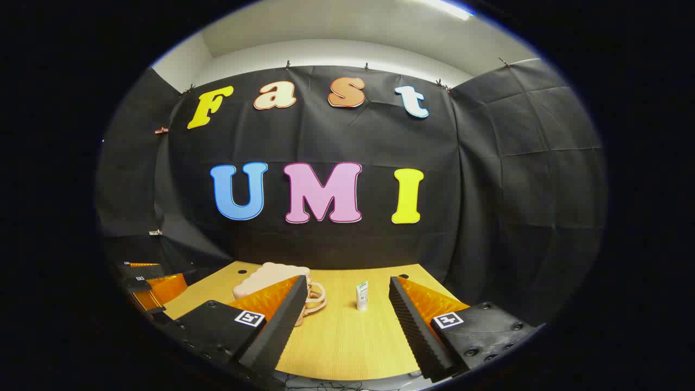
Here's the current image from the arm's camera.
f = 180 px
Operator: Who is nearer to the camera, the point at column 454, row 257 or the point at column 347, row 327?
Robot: Should be the point at column 347, row 327.
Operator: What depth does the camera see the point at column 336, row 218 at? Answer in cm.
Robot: I'd estimate 80.2 cm.
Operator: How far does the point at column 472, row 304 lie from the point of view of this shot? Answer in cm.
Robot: It's 65.1 cm away.
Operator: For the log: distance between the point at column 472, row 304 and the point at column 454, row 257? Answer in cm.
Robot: Roughly 38.9 cm in a straight line.
